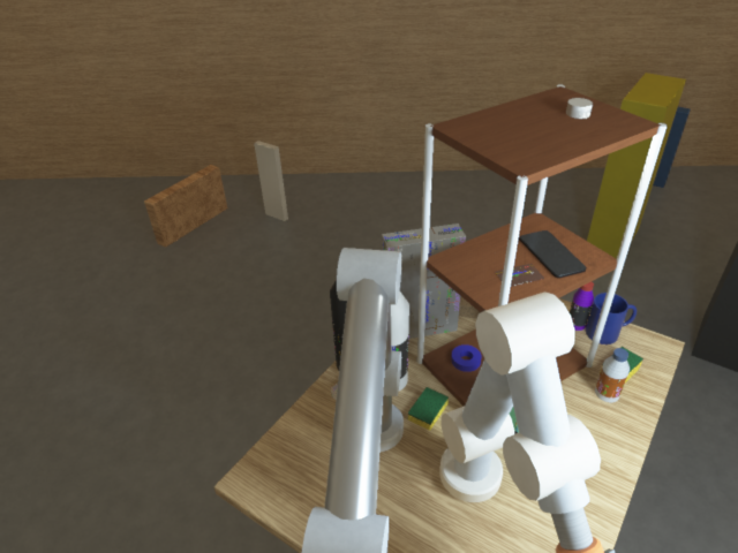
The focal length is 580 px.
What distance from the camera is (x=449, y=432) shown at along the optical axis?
1075mm

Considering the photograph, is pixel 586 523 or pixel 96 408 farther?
pixel 96 408

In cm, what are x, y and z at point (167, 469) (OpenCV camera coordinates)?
(-78.9, 75.7, 225.5)

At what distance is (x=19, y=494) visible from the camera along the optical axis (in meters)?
2.19

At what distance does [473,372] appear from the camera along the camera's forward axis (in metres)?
1.37

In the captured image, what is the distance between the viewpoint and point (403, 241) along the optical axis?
4.294ft

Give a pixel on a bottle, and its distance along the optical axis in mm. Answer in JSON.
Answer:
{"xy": [612, 376], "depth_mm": 1260}

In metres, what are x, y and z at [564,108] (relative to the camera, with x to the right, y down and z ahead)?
(0.368, -0.316, 1.082)

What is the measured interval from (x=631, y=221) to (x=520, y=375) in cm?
51.1

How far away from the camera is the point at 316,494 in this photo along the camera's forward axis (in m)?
1.15

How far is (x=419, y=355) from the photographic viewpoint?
1.40 meters

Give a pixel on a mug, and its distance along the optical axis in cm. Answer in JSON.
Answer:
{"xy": [612, 319], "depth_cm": 139.8}

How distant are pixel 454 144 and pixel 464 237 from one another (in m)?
0.36

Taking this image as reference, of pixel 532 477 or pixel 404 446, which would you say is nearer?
pixel 532 477

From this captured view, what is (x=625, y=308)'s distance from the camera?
1422 mm

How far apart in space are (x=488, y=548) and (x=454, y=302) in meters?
0.58

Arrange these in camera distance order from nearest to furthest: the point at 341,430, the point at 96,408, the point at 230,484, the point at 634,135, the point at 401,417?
the point at 341,430, the point at 634,135, the point at 230,484, the point at 401,417, the point at 96,408

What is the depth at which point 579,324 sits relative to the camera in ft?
4.85

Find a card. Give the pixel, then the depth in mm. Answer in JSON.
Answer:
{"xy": [522, 274], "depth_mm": 1173}

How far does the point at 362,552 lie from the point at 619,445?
757 millimetres
